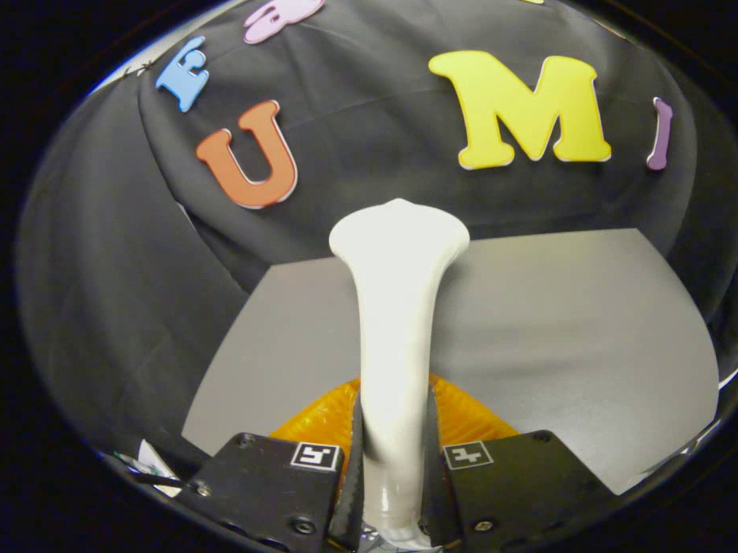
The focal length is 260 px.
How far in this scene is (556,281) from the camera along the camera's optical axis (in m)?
0.199

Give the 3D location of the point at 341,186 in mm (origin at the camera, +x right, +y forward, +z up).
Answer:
(-62, 504, 214)

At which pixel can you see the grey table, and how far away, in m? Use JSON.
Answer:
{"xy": [559, 321], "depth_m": 0.166}

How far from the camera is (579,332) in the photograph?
148mm

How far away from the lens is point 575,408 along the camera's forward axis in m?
0.104

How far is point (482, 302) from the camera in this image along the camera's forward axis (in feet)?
0.702

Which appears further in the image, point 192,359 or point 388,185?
point 192,359

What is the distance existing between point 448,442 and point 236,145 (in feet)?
2.141

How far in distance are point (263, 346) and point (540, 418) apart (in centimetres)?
27.2

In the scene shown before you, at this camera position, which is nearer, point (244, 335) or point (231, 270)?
point (244, 335)

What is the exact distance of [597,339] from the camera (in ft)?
0.444

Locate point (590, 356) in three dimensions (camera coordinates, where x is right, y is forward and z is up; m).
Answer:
(0.163, 0.128, -0.070)

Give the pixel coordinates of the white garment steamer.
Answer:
(398,305)

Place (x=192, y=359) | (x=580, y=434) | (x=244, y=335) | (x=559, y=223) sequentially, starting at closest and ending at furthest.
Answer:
(x=580, y=434)
(x=244, y=335)
(x=559, y=223)
(x=192, y=359)

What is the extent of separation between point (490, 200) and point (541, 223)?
149 mm

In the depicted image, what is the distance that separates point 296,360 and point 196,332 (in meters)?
0.643

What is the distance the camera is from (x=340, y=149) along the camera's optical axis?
1.452ft

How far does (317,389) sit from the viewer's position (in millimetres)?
195

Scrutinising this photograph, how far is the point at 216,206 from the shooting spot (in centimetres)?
57.4
